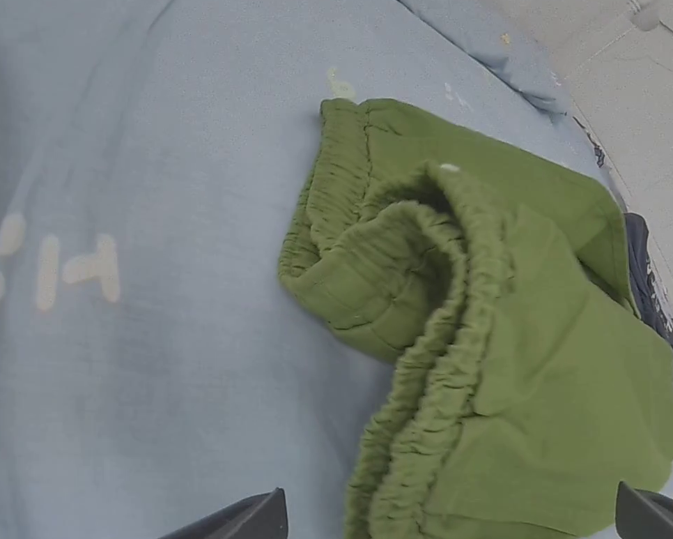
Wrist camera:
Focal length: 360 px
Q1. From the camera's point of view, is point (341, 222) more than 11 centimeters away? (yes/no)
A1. Yes.

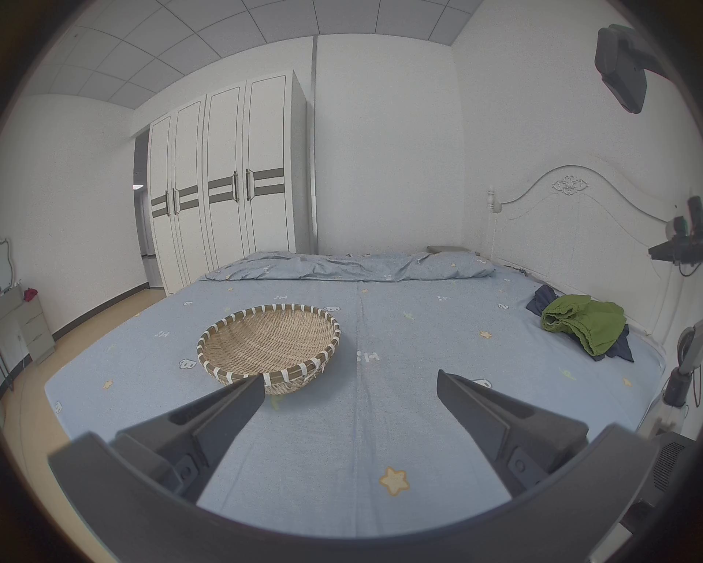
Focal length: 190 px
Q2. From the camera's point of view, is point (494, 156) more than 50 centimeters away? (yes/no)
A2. Yes.

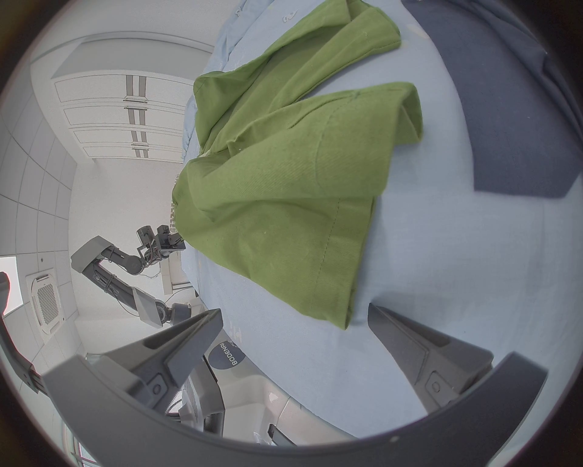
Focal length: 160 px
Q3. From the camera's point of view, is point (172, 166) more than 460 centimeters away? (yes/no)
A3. No.

